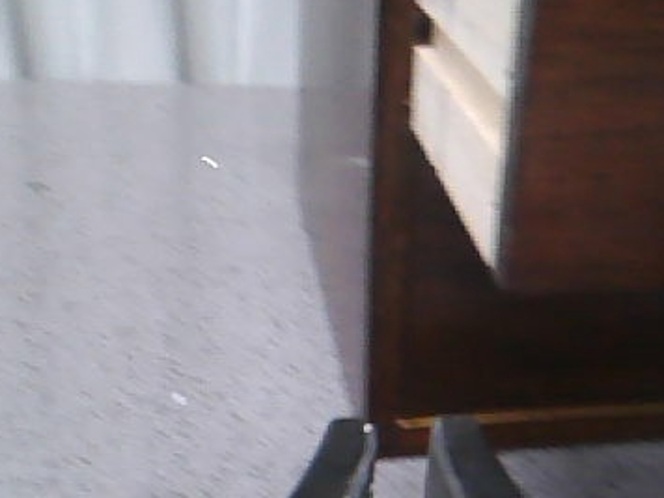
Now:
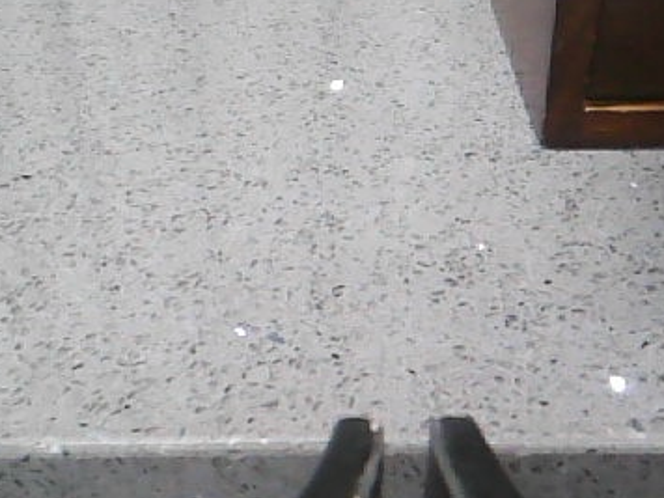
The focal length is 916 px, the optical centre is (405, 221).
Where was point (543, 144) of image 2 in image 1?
hidden
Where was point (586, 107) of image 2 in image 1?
[399, 421]
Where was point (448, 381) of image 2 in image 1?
out of view
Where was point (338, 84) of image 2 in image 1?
[182, 398]
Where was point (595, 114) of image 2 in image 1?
[411, 430]
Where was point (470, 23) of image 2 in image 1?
[305, 323]
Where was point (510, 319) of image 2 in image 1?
out of view
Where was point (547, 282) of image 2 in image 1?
out of view
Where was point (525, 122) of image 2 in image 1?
hidden
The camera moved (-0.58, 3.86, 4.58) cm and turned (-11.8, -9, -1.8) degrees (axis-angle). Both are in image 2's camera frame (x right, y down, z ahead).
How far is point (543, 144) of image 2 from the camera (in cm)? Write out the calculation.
Same point in image 1: hidden, so can't triangulate
Depth ~ 28.4 cm
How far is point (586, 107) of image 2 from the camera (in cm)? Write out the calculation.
Same point in image 1: (399, 421)
Lens distortion: small
Without the rotation = (399, 421) rotated by (11.8, 9, 1.8) degrees = (540, 232)
Parallax in y = 232 - 107 = 125 px
Pixels from centre = 232 - 221 = 11 px
Depth = (focal length * move down - pixels from centre * move ahead) / parallax = (916 * 3.86 - 11 * 4.58) / 125 = (3535.76 - 50.38) / 125 = 3485.38 / 125 = 27.9 cm
